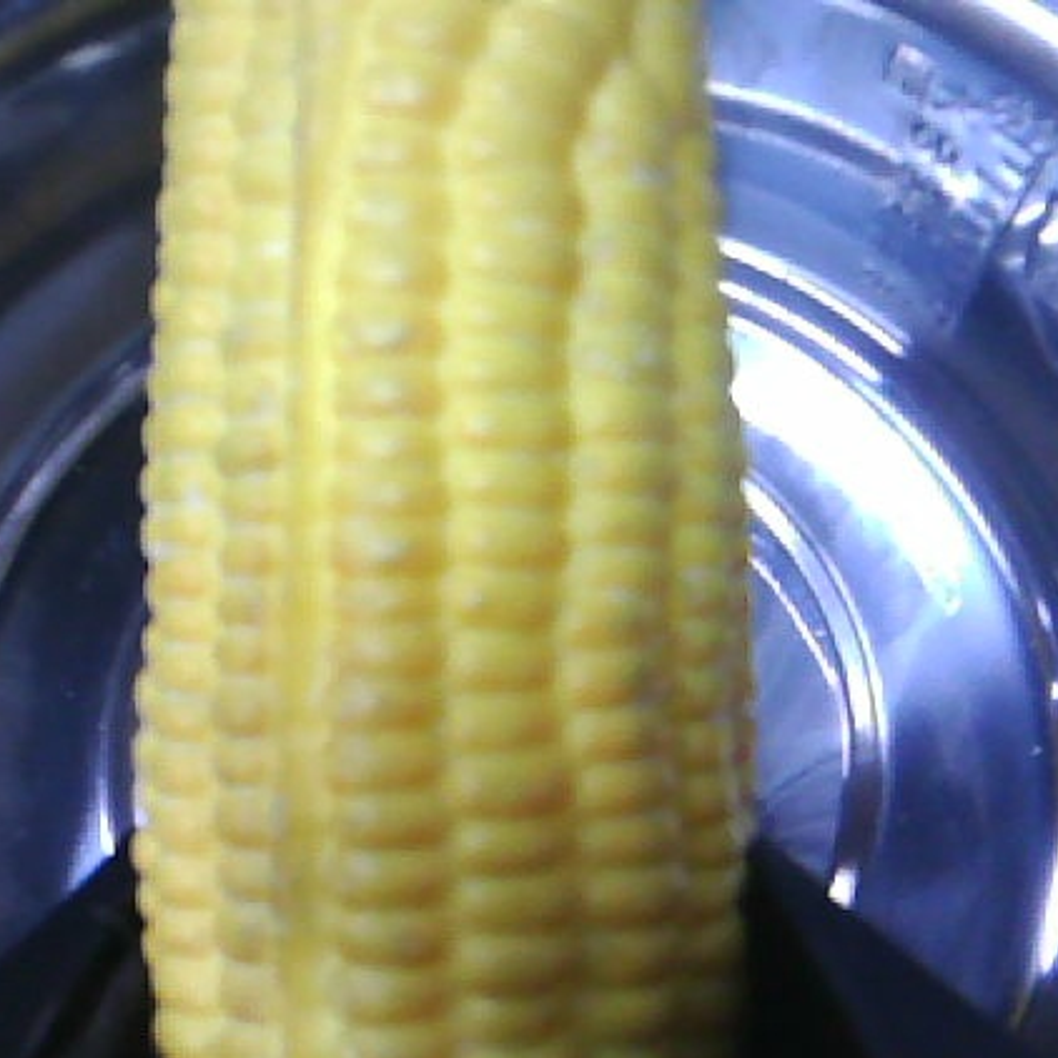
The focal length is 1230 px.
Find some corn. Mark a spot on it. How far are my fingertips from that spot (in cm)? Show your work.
Where the fingertips would meet: at (444, 911), depth ≈ 11.7 cm
Corn: at (447, 683), depth ≈ 7.7 cm
Forward = object depth − fingertip depth = 7.7 − 11.7 = -4.0 cm
Right of the fingertips ≈ -0.1 cm
Down from the fingertips ≈ -2.5 cm
Distance = √(forward² + right² + down²) = √((-4.0)² + (-0.1)² + (-2.5)²) = 4.7 cm
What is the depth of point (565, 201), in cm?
8.2
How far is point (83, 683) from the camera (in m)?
0.20
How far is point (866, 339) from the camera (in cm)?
19.0
